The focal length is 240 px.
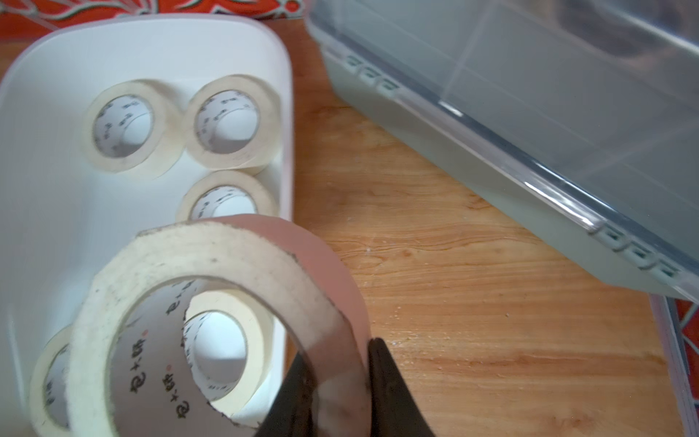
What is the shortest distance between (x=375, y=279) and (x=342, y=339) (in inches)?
9.03

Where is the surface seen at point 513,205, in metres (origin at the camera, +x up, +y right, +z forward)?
(0.007, 0.181, 0.258)

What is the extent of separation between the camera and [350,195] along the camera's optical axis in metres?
0.316

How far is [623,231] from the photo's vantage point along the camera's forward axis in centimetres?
17.9

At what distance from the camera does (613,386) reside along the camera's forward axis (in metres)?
0.259

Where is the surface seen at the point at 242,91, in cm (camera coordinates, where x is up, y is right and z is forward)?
(14.3, -12.5, 30.9)

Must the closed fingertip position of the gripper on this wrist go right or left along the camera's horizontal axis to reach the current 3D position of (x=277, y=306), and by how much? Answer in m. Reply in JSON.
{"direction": "left", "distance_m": 0.020}

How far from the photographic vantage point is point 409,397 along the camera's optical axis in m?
0.066

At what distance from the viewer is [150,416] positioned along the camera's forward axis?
0.329 feet

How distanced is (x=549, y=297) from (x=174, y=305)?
1.176 ft

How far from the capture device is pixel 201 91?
1.020ft

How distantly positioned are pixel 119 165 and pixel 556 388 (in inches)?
21.83

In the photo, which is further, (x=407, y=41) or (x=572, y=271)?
(x=572, y=271)

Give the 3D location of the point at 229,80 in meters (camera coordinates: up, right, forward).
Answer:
(0.157, -0.143, 0.312)

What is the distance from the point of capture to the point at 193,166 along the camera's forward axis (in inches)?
13.10

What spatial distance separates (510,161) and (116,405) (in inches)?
10.43

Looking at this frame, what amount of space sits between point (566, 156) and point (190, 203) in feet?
1.161

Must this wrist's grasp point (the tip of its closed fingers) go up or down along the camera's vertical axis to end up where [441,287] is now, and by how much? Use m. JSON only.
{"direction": "down", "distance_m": 0.031}

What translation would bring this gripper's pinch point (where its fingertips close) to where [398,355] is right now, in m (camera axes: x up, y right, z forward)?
(-0.099, 0.063, 0.181)

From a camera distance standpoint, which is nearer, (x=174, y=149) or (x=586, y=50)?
(x=586, y=50)

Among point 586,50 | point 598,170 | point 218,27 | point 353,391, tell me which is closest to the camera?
point 353,391

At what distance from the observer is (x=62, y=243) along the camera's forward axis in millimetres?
320

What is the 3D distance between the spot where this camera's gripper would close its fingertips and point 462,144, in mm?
184

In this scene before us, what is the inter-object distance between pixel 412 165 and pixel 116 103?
0.394 metres

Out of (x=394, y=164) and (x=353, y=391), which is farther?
(x=394, y=164)

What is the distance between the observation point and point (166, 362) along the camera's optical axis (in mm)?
113

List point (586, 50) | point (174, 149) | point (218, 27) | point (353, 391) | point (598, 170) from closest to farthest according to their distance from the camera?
point (353, 391) → point (586, 50) → point (598, 170) → point (218, 27) → point (174, 149)
